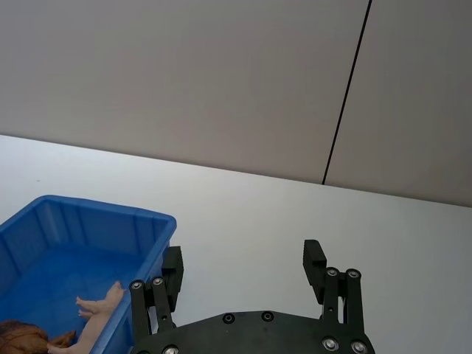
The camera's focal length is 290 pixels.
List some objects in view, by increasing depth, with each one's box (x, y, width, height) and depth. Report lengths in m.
- brown animal toy: [48, 282, 77, 72], 0.275 m
- blue plastic bin: [0, 195, 176, 159], 0.369 m

